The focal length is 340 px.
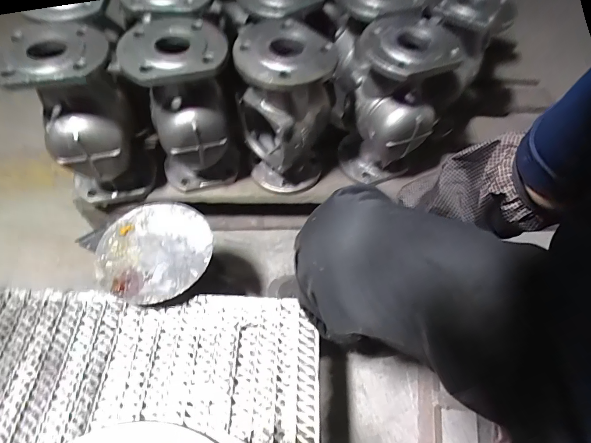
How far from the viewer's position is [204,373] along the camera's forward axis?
18.00 inches

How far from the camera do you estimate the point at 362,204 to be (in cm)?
29.8

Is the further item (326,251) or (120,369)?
(120,369)

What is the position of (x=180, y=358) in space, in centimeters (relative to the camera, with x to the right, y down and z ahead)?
(-16.0, 19.0, 46.7)

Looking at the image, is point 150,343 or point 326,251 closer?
point 326,251

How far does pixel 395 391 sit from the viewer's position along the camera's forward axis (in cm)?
64.2

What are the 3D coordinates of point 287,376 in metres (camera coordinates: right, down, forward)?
(-0.011, 0.211, 0.459)

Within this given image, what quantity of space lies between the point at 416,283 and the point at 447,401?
0.450m

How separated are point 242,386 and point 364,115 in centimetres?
48.6

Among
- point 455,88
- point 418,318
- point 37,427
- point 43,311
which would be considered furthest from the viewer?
point 455,88

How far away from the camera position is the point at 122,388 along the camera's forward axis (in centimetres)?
44.5

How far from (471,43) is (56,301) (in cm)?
83.3

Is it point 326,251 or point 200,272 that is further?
point 200,272

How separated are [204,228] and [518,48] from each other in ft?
3.636

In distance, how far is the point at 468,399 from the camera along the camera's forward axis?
0.339 metres

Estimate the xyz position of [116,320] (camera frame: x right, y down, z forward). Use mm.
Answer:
(-261, 144, 490)

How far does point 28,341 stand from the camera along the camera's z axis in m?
0.469

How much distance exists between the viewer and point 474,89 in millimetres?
878

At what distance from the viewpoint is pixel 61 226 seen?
79.1cm

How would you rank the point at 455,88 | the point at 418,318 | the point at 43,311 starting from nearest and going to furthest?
the point at 418,318
the point at 43,311
the point at 455,88

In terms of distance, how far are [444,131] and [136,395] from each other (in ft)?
2.608

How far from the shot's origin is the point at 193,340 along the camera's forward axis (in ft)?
1.581

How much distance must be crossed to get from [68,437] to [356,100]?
660 mm
